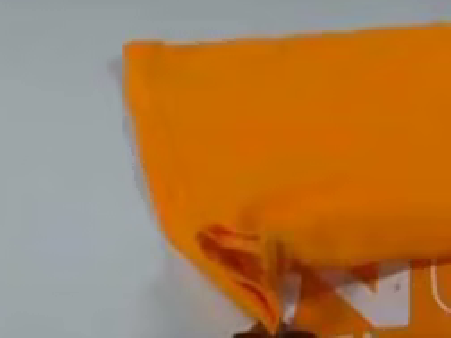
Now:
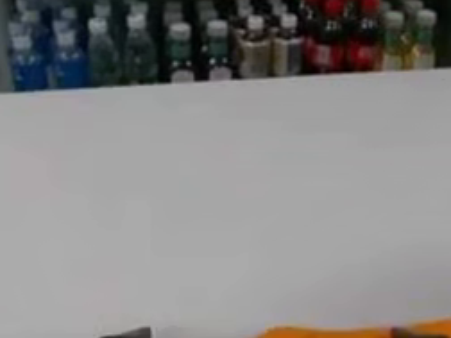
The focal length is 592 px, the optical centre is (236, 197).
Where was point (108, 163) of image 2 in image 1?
[36, 19]
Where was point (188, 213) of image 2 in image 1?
[93, 45]
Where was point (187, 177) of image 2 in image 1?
[93, 26]
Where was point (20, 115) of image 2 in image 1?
out of view
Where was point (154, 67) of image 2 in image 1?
out of view
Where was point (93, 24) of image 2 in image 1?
out of view
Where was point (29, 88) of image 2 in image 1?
out of view
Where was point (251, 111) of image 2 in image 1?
out of view
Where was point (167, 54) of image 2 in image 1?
out of view
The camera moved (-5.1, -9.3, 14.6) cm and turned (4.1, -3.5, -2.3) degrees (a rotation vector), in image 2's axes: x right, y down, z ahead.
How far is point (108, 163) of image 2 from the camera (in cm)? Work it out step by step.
Same point in image 1: (36, 19)
Lens distortion: small
Corrected for the turn = (36, 19) rotated by (-4.1, 3.5, 2.3) degrees = (85, 60)
Shift in y = 60 - 163 = -103 px
Pixels from centre = 60 - 197 = -137 px
Depth = (focal length * move down - pixels from centre * move ahead) / shift = (592 * (-9.3) - (-137) * 14.6) / (-103) = (-5505.6 - (-2000.2)) / (-103) = -3505.4 / (-103) = 34.0 cm
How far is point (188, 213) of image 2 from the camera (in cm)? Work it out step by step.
Same point in image 1: (93, 45)
Lens distortion: small
Corrected for the turn = (93, 45) rotated by (-4.1, 3.5, 2.3) degrees = (138, 86)
Shift in y = 86 - 213 = -127 px
Pixels from centre = 86 - 197 = -111 px
Depth = (focal length * move down - pixels from centre * move ahead) / shift = (592 * (-9.3) - (-111) * 14.6) / (-127) = (-5505.6 - (-1620.6)) / (-127) = -3885 / (-127) = 30.6 cm
